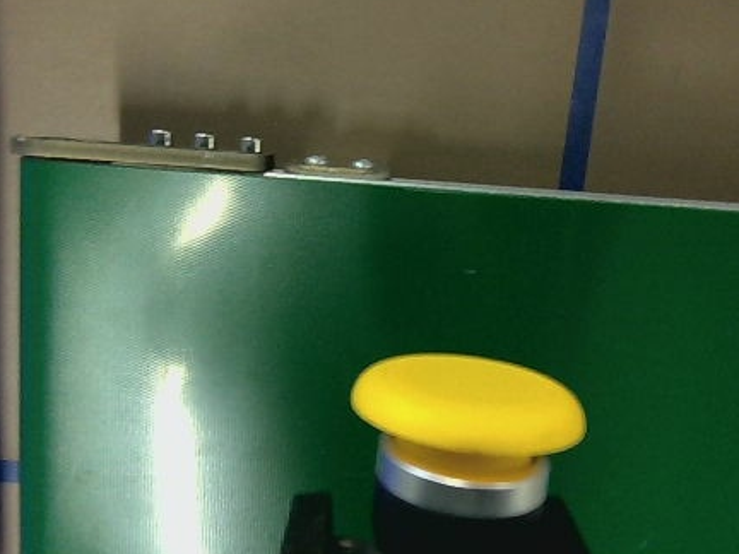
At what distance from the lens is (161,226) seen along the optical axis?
9.83 inches

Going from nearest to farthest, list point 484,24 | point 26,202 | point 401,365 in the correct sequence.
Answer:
1. point 401,365
2. point 26,202
3. point 484,24

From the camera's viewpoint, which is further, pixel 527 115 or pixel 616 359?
pixel 527 115

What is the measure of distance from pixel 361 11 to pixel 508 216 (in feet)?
0.356

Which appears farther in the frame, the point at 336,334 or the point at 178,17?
the point at 178,17

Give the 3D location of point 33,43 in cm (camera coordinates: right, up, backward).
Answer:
(-13.0, 9.0, -30.5)

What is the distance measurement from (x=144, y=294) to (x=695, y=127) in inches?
8.43

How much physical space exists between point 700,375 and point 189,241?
0.169 meters

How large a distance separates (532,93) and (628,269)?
3.54 inches

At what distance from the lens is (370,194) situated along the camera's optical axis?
0.808ft

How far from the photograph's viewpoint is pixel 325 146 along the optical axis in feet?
1.016

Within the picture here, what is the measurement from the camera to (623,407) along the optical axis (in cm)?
25.7

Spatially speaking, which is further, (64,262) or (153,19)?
(153,19)

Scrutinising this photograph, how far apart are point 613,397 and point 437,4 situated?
0.158 m

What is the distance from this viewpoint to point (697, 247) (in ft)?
0.810

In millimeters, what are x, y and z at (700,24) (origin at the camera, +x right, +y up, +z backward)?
(126, 96, -298)

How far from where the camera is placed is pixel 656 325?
252 mm

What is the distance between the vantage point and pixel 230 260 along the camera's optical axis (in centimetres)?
25.2

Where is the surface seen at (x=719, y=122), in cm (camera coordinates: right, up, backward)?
(13.5, 6.0, -30.4)

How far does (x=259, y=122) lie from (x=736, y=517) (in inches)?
8.68

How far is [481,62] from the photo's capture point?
0.302 m

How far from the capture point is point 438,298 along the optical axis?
252 mm

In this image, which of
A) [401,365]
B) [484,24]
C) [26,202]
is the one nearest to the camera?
[401,365]
